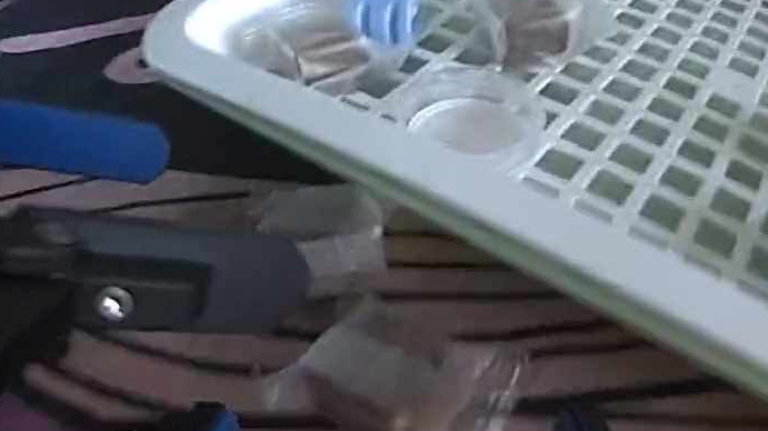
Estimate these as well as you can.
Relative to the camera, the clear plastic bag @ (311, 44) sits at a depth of nineteen centimetres.
